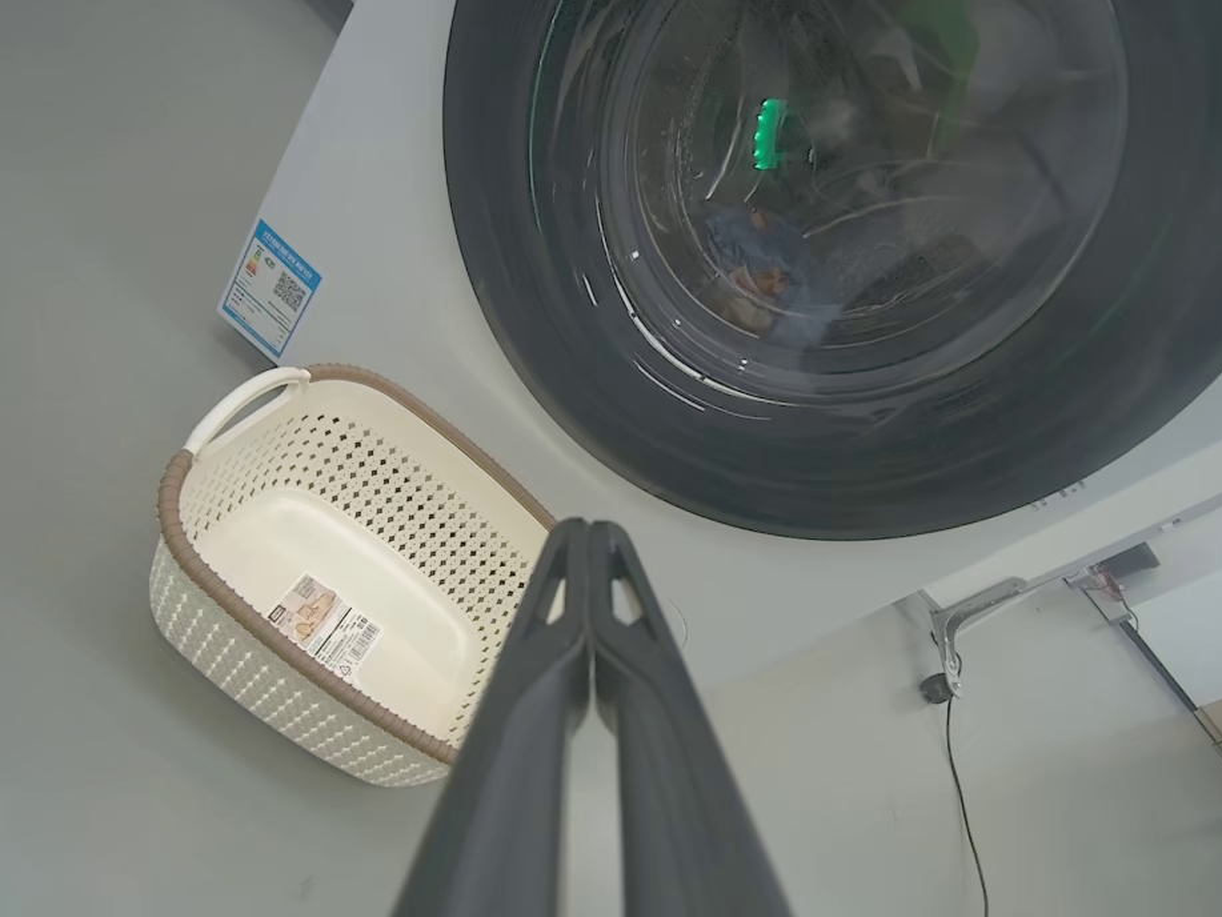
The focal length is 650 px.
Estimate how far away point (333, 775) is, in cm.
46.0
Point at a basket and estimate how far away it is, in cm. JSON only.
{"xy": [255, 489], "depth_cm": 51.0}
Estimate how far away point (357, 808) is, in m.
0.46
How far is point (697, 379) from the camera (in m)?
0.46
